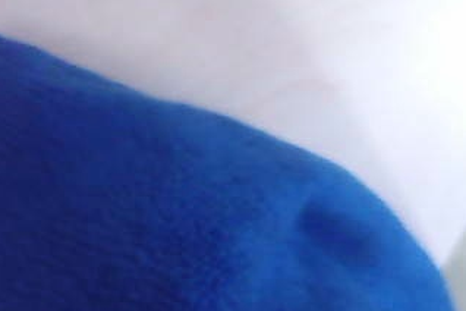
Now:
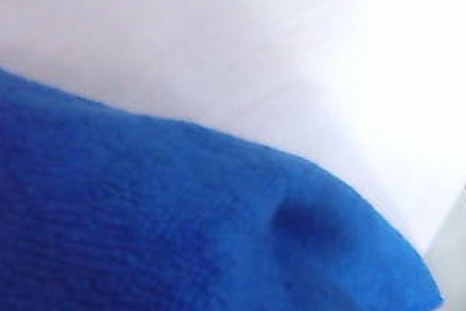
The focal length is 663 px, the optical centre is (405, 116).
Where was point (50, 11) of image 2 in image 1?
[64, 3]
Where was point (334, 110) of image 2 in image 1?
[356, 109]
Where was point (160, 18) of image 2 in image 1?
[176, 12]
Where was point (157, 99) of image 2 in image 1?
[173, 93]
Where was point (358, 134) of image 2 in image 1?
[380, 133]
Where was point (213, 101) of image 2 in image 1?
[230, 97]
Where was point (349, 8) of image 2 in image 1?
[372, 4]
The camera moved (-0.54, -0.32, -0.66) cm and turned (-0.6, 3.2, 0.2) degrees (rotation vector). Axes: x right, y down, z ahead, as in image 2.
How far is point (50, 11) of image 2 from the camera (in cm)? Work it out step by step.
Same point in image 1: (64, 3)
Lens distortion: small
With the camera's turn undone = (64, 3) rotated by (0.6, -3.2, -0.2) degrees = (15, -7)
Shift in x = 15 - 50 = -35 px
Pixels from centre = 15 - 405 = -390 px
Depth = (focal length * move right - pixels from centre * move ahead) / shift = (663 * (-0.54) - (-390) * (-0.66)) / (-35) = (-358.02 - 257.4) / (-35) = -615.42 / (-35) = 17.6 cm
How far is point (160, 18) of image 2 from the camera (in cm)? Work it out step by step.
Same point in image 1: (176, 12)
Lens distortion: small
With the camera's turn undone = (176, 12) rotated by (0.6, -3.2, -0.2) degrees = (133, 3)
Shift in x = 133 - 160 = -27 px
Pixels from centre = 133 - 405 = -272 px
Depth = (focal length * move right - pixels from centre * move ahead) / shift = (663 * (-0.54) - (-272) * (-0.66)) / (-27) = (-358.02 - 179.52) / (-27) = -537.54 / (-27) = 19.9 cm
